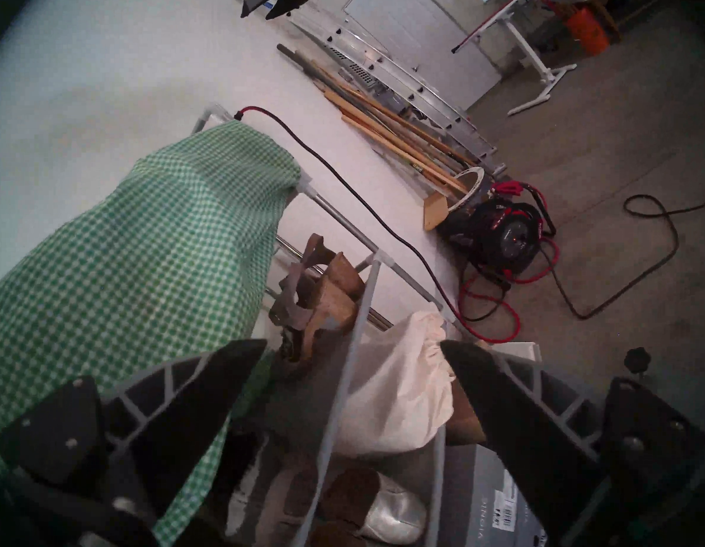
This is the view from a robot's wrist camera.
Prompt: between the spot at (551, 258) and the spot at (492, 3) which is further from camera
Reply in plain English.
Response: My answer is the spot at (492, 3).

Prompt: Would you say the spot at (157, 14) is behind the spot at (250, 458), depth-wise, from the camera's view? Reply YES or NO.
Response: YES

Prompt: what is distance between the spot at (215, 181) and the spot at (404, 0)
Reply in plain English.
Response: Approximately 157.0 inches.

Prompt: Under 50 inches from the camera, the spot at (404, 0)? Reply YES or NO.
Response: NO

